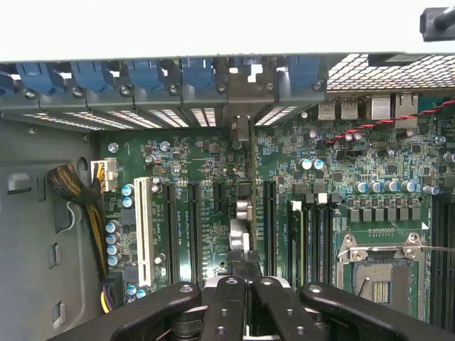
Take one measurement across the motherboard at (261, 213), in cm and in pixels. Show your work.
Actual size ≈ 27.6 cm
Edge pixels: (105, 210), (434, 217)
Apparent size = √((434 − 105)² + (217 − 210)²) = 329 px
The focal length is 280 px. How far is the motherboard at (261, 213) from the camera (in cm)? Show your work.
Distance = focal length × actual size ÷ apparent size = 280 × 27.6 ÷ 329 = 23.5 cm
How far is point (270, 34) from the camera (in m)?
0.078
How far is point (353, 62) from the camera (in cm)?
13.2
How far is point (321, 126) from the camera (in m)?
0.227
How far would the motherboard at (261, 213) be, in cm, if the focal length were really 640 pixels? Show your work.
Distance = focal length × actual size ÷ apparent size = 640 × 27.6 ÷ 329 = 53.7 cm
